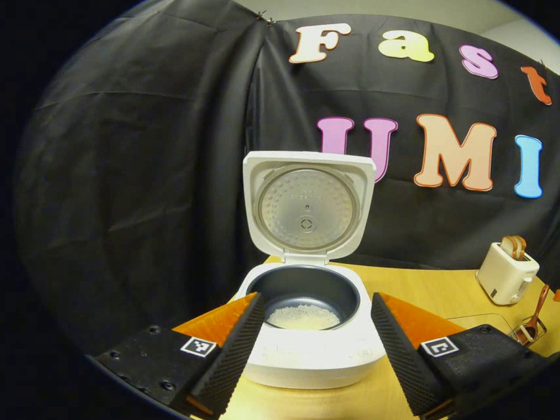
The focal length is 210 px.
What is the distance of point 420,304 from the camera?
1.329ft

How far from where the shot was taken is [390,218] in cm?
66.2

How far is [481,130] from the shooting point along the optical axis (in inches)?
16.25

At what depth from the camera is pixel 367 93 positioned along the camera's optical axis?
22.99 inches

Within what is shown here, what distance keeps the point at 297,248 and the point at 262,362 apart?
0.27 metres

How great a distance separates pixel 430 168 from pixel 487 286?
49.2 centimetres

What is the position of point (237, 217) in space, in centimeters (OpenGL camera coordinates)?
(-16.4, -3.4, -78.9)

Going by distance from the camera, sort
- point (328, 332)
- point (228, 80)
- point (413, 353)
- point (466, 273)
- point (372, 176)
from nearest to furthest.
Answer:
point (413, 353) → point (328, 332) → point (372, 176) → point (466, 273) → point (228, 80)

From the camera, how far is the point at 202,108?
56.8 cm

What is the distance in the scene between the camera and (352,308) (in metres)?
0.30

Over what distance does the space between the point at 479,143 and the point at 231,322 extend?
837 mm

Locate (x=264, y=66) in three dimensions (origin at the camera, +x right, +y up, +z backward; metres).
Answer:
(-0.098, 0.662, -0.670)

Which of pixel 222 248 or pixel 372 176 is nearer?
pixel 372 176

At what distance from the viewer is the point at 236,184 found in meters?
0.76

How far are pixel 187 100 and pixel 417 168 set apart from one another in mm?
783

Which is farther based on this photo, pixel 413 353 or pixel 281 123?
pixel 281 123

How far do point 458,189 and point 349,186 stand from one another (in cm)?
52.6

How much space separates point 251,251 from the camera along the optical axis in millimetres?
849

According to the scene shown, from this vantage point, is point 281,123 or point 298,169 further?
point 281,123

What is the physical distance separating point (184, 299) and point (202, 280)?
121mm

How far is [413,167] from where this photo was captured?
583mm

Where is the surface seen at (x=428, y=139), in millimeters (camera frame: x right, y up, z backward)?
(478, 272, -528)

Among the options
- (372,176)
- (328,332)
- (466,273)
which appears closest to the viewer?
(328,332)
